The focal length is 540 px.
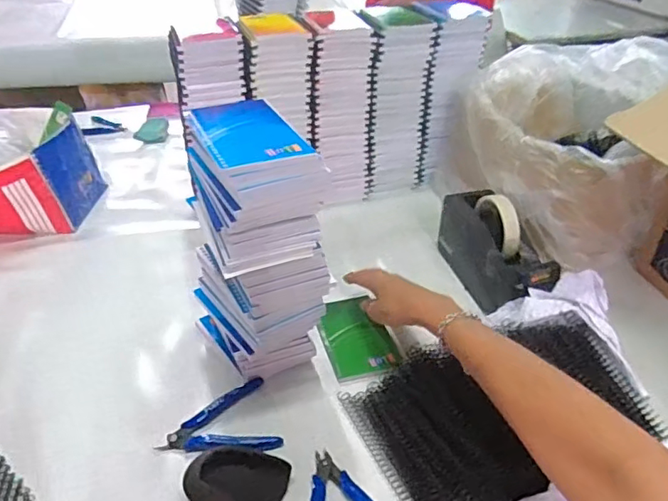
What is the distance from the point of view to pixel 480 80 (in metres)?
0.787

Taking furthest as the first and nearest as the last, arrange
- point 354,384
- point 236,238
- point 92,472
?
point 354,384 → point 92,472 → point 236,238

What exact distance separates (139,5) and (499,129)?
1733 mm

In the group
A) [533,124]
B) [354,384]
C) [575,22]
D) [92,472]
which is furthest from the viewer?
[575,22]

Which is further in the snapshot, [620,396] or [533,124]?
[533,124]

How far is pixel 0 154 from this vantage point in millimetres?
752

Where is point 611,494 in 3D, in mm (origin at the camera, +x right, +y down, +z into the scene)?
(170, 150, 331)

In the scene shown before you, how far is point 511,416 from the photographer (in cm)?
41.7

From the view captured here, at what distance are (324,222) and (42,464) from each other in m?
0.499

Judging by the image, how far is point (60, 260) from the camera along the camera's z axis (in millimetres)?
748

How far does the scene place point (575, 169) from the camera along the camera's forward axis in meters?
0.655

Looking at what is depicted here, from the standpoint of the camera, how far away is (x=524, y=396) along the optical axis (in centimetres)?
40.1

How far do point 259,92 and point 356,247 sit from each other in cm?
26.4

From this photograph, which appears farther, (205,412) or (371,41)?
(371,41)

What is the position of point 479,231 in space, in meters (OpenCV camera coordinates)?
(0.184, -0.024, 0.683)

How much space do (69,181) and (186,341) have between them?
34.6 cm

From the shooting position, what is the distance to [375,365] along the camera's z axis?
0.612m

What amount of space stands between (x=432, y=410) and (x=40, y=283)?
0.520 m

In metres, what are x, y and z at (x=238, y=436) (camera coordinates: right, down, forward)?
(-0.094, 0.184, 0.535)

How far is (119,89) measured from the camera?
6.940ft

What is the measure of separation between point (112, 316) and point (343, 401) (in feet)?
1.015

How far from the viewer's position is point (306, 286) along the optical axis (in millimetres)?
521
